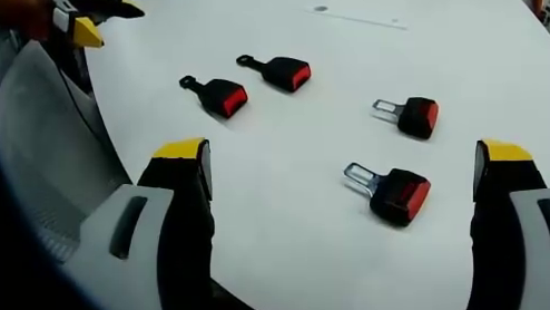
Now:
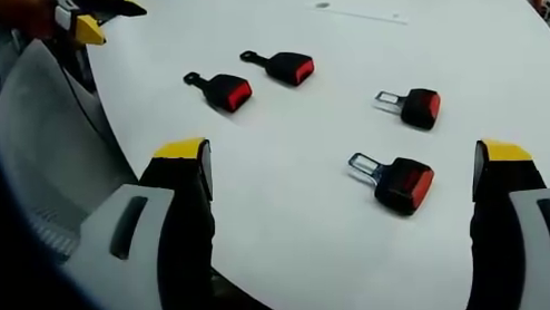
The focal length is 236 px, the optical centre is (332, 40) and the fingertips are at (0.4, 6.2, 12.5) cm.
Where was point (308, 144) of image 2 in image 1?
[304, 152]
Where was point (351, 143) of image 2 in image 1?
[347, 152]
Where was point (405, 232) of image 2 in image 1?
[401, 242]
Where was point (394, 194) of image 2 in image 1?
[390, 205]
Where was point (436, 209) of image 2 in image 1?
[433, 219]
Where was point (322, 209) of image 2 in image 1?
[317, 218]
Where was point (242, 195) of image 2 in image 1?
[238, 200]
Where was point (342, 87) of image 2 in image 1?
[339, 94]
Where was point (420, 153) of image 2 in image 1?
[416, 164]
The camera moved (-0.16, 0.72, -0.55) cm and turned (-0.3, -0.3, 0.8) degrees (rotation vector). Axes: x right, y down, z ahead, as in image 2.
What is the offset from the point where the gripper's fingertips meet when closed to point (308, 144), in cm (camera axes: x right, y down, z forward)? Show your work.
In image 1: (304, 152)
Lens distortion: small
Corrected for the turn = (304, 152) rotated by (0.3, 0.3, -0.8) degrees = (307, 151)
Shift in y = 151 - 144 = 7 px, too small to triangulate
Depth ~ 26.7 cm
Right of the camera ~ -2.9 cm
Down from the camera ~ 12.7 cm
Offset = (right, down, depth) - fingertips = (-2.9, 12.7, 26.7) - (0.4, 6.2, 12.5) = (-3.3, 6.5, 14.2) cm
Between the fingers? no
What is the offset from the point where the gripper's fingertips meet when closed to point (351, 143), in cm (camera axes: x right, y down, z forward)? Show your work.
In image 1: (347, 152)
Lens distortion: small
Corrected for the turn = (347, 152) rotated by (0.3, 0.3, -0.8) degrees = (350, 150)
Shift in y = 150 - 143 = 7 px, too small to triangulate
Depth ~ 26.6 cm
Right of the camera ~ 2.2 cm
Down from the camera ~ 12.5 cm
Offset = (right, down, depth) - fingertips = (2.2, 12.5, 26.6) - (0.4, 6.2, 12.5) = (1.8, 6.3, 14.1) cm
Between the fingers? no
